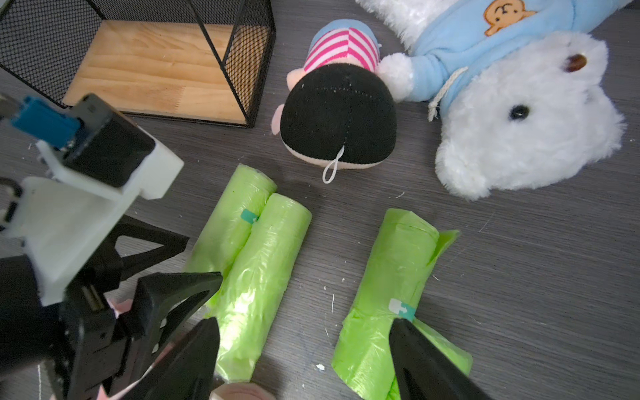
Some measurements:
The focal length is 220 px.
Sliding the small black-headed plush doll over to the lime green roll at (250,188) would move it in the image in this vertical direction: down.
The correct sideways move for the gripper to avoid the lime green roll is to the right.
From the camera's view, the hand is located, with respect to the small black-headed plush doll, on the left.
